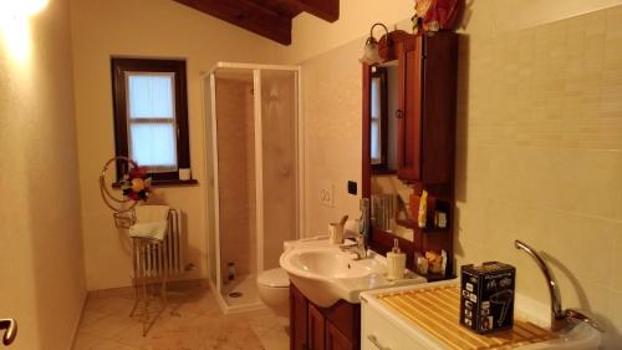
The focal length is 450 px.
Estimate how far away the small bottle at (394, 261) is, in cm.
185.6
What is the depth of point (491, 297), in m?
1.361
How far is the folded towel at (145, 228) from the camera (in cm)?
343.6
